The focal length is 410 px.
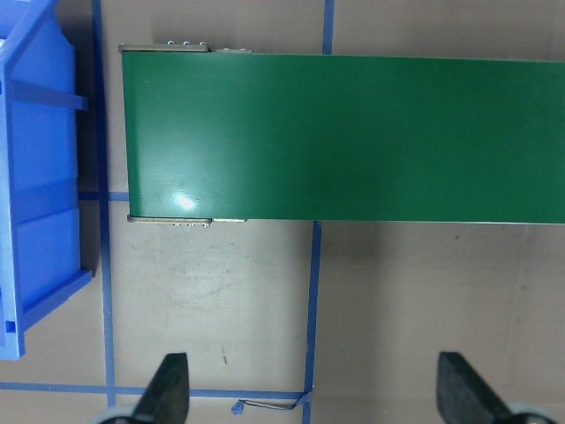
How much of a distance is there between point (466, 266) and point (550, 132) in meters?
0.17

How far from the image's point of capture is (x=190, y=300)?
0.48 m

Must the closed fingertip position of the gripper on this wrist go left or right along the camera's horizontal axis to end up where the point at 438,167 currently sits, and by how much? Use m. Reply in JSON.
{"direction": "right", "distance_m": 0.132}

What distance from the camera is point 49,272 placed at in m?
0.40

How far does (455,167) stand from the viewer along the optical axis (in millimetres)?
384

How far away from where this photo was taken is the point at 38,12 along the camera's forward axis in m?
0.34

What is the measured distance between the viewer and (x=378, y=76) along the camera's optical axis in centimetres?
37.0

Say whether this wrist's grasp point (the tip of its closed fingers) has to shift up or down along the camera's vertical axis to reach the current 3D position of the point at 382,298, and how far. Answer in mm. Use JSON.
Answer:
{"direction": "down", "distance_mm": 42}

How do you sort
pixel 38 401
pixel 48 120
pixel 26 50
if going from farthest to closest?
pixel 38 401 > pixel 48 120 > pixel 26 50

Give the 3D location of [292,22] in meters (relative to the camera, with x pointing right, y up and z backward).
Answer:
(0.008, 0.198, -0.425)

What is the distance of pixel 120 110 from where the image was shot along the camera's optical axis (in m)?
0.44

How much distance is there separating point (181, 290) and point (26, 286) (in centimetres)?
16.0

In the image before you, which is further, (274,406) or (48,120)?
(274,406)

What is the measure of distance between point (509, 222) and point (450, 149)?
0.09m

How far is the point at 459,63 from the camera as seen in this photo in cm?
36.8

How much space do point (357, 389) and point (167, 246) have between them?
0.29 meters

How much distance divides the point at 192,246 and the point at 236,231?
2.11 inches

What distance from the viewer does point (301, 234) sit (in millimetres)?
465

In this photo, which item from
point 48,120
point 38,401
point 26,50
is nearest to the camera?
point 26,50

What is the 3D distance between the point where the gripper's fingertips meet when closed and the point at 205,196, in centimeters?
25.4

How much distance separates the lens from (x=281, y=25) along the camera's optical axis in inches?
16.74

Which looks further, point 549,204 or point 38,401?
point 38,401

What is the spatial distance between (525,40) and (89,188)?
19.54 inches

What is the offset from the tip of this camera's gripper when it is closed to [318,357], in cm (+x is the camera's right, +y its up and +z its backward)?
(2.8, -11.5, -33.3)

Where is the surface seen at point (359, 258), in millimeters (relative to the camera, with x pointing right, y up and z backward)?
(86, -51, -471)

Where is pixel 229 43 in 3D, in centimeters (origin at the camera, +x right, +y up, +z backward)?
(-5.8, 17.8, -42.8)

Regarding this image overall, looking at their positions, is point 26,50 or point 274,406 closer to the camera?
point 26,50
